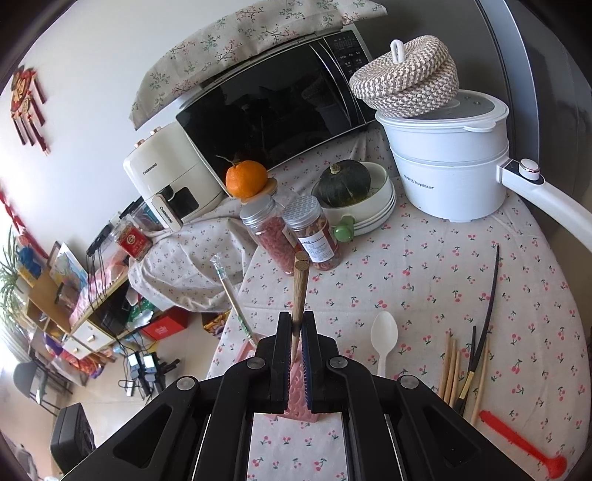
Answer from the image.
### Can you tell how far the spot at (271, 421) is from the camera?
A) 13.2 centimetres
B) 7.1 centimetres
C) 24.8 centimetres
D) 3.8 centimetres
C

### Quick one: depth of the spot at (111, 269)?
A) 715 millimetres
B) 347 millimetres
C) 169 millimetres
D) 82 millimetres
A

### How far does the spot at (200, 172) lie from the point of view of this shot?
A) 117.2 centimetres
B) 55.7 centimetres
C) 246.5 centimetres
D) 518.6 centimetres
B

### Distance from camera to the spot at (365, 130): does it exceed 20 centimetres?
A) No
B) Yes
B

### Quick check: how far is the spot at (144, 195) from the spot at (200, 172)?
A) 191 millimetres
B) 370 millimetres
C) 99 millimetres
A

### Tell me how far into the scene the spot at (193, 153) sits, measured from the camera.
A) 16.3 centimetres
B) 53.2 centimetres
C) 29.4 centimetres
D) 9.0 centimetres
B

